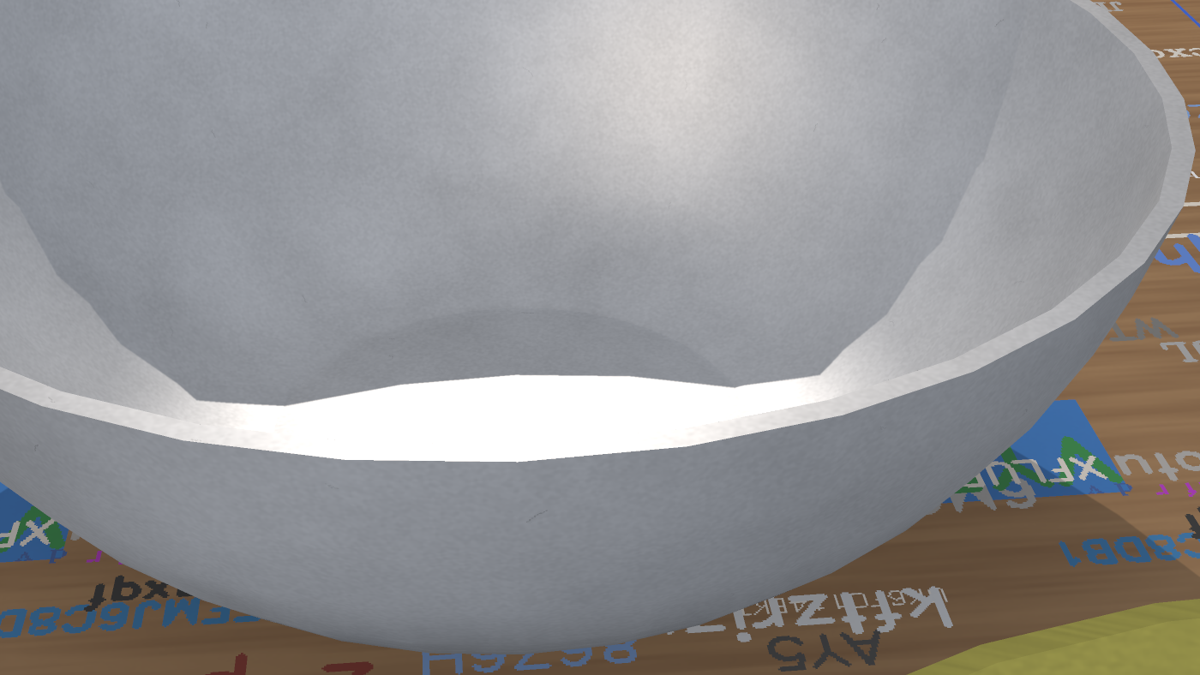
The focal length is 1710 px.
the bowl seen at x=550, y=289 depth value: 32cm.
point x=1111, y=5 distance from lens: 46cm.
more distant of point x=405, y=77 / point x=324, y=624: Point x=405, y=77.
